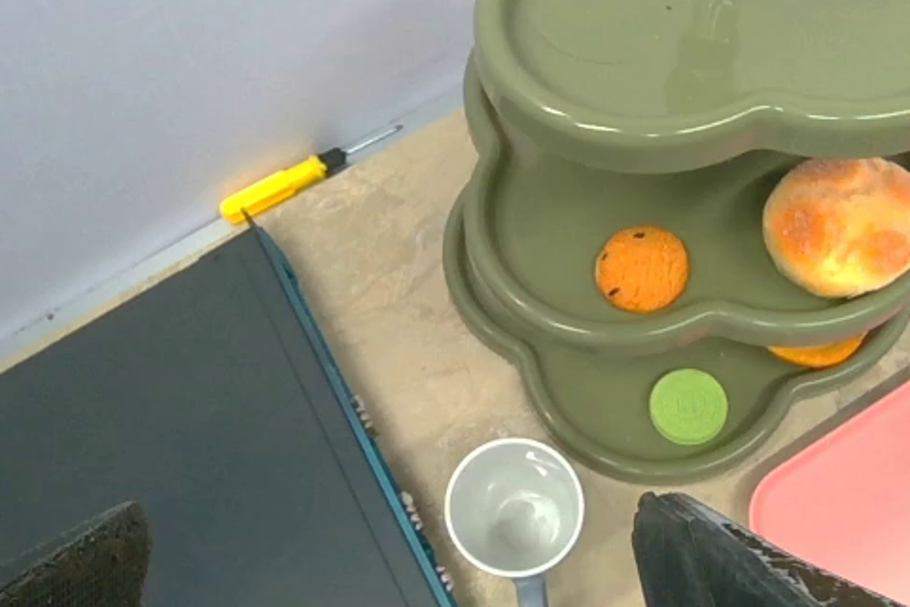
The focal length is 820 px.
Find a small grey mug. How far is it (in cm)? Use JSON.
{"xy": [515, 496], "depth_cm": 41.2}
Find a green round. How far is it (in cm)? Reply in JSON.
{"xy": [687, 405], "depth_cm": 47.6}
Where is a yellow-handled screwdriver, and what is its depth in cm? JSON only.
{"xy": [286, 180], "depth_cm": 59.2}
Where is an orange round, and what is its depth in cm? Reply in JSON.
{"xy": [644, 265], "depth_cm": 36.5}
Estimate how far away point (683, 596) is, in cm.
12.4
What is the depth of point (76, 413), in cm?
51.1
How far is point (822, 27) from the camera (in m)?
0.27
